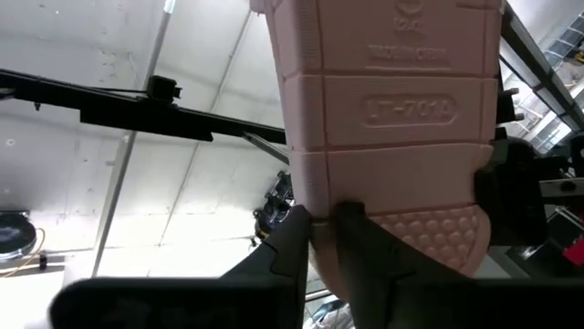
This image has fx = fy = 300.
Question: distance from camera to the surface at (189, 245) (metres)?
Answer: 3.005 m.

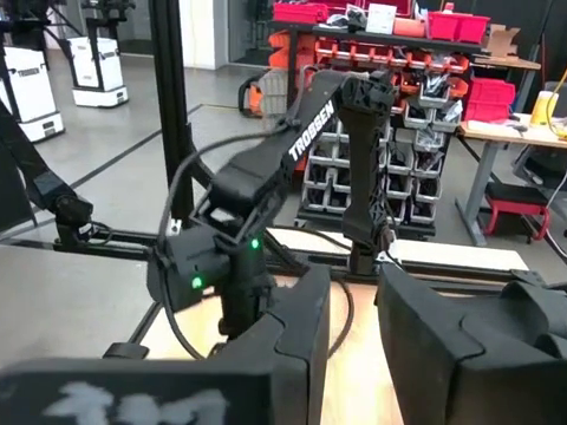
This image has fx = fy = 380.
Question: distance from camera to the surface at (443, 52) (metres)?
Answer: 1.969 m.

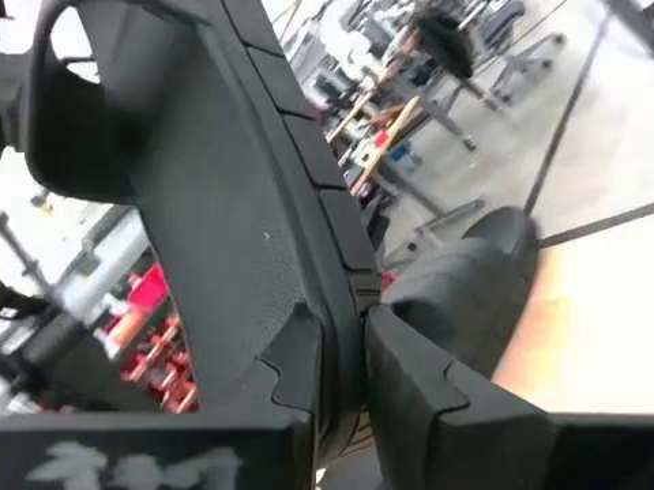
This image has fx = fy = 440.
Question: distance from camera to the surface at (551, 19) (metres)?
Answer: 4.208 m.

